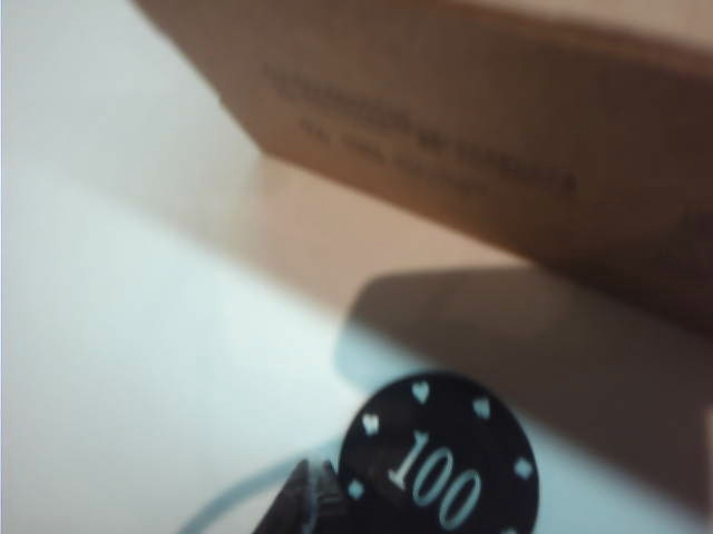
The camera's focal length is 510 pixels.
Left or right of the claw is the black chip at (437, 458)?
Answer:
Confirmed: right.
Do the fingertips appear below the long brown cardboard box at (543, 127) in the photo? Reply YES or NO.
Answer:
YES.
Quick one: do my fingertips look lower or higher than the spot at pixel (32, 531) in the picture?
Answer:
The fingertips are higher in the picture.
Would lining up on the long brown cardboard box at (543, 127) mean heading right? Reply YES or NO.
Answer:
YES
